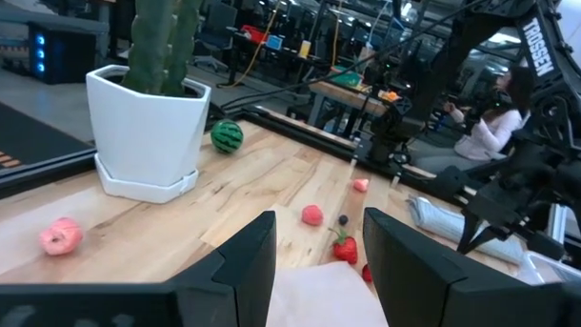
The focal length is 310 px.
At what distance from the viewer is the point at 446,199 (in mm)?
717

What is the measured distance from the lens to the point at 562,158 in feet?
1.306

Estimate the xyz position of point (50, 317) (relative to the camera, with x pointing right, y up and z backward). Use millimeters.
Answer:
(-28, -18, -36)

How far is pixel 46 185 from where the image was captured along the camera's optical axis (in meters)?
0.356

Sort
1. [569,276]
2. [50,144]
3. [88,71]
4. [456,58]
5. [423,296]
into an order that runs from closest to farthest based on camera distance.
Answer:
1. [423,296]
2. [569,276]
3. [456,58]
4. [50,144]
5. [88,71]

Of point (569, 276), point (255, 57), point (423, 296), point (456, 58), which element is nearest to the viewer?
point (423, 296)

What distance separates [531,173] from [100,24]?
3820 millimetres

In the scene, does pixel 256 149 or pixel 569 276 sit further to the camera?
pixel 256 149

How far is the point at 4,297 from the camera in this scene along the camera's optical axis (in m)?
0.035

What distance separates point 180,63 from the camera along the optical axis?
0.373 metres

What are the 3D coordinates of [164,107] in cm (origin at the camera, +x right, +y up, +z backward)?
(-13.8, 6.1, -33.6)

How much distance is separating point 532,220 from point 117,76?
83.3cm

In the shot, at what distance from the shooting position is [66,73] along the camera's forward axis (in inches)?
110.17

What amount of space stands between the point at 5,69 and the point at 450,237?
3.591m

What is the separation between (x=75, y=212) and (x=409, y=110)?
61.8 cm

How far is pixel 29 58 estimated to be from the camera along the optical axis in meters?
2.670

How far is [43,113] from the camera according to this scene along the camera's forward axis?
7.078ft

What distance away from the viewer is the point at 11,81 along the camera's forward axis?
246.9 centimetres

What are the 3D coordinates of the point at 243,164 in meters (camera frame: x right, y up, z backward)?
(-0.087, -0.002, -0.570)

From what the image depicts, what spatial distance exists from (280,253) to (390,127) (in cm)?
46.0

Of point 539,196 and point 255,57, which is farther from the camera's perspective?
point 255,57

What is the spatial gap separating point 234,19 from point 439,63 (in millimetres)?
4222

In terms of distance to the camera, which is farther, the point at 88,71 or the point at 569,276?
the point at 88,71
